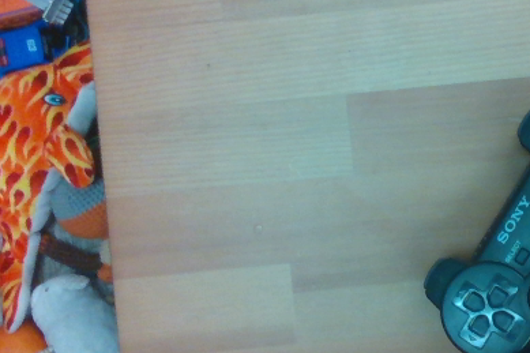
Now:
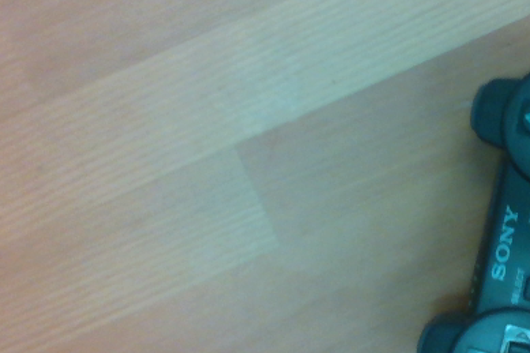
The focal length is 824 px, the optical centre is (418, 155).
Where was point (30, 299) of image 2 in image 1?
[171, 152]
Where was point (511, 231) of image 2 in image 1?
[521, 213]
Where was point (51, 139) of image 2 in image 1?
[223, 48]
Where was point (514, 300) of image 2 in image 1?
[507, 259]
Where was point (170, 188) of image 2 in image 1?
[292, 109]
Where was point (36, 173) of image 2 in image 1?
[205, 68]
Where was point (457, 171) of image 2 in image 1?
[494, 164]
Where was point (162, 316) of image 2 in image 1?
[256, 195]
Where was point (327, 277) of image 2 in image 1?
[378, 207]
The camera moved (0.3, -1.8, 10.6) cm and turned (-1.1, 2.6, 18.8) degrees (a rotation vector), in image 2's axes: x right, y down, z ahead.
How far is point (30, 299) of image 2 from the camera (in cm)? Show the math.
In image 1: (171, 152)
Lens distortion: small
Corrected for the turn = (171, 152) rotated by (1.1, -2.6, -18.8) degrees = (140, 223)
Disparity in x = 140 - 30 = 110 px
Pixels from centre = 140 - 418 = -278 px
Depth = (focal length × move right - pixels from centre × move ahead) / disparity = (824 × 0.3 - (-278) × 10.6) / 110 = (247.2 - (-2946.8)) / 110 = 3194 / 110 = 29.0 cm
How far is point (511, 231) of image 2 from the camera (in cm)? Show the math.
In image 1: (521, 213)
Lens distortion: small
Corrected for the turn = (521, 213) rotated by (1.1, -2.6, -18.8) degrees = (494, 167)
Disparity in y = 167 - 231 = -64 px
Pixels from centre = 167 - 155 = 12 px
Depth = (focal length × move down - pixels from centre × move ahead) / disparity = (824 × (-1.8) - 12 × 10.6) / (-64) = (-1483.2 - 127.2) / (-64) = -1610.4 / (-64) = 25.2 cm
